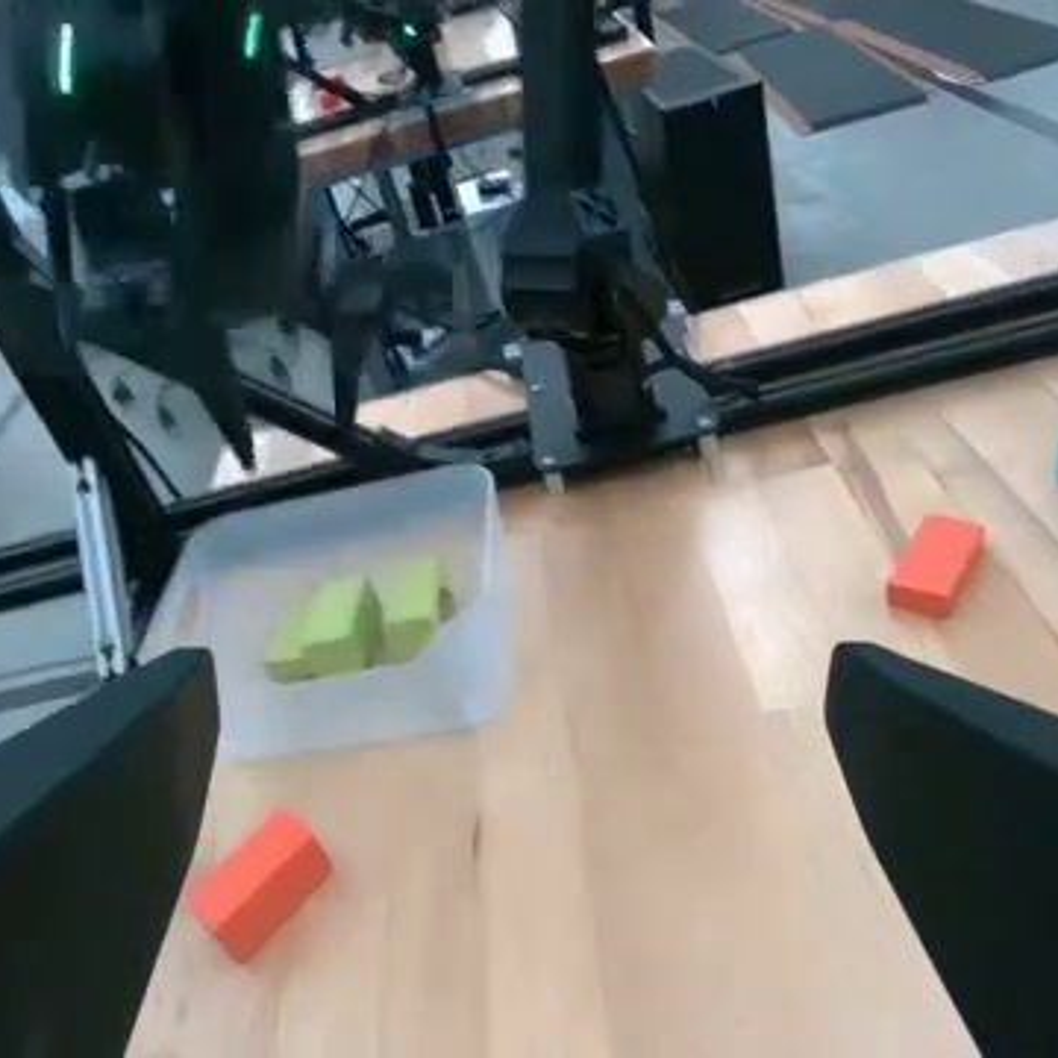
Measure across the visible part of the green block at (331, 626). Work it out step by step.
Physical size ≈ 4.5 cm
Endpoints: (303, 631), (379, 620)
Size in pixels = √((379 − 303)² + (631 − 620)²) = 77 px
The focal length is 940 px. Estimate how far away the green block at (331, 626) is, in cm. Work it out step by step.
Distance from the camera = focal length × physical size / size in pixels = 940 × 4.5 / 77 = 54.9 cm
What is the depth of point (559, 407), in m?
0.689
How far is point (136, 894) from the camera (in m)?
0.082
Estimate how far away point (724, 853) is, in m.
0.403
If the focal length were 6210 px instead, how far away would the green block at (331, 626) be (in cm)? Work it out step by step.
Distance from the camera = focal length × physical size / size in pixels = 6210 × 4.5 / 77 = 362.9 cm
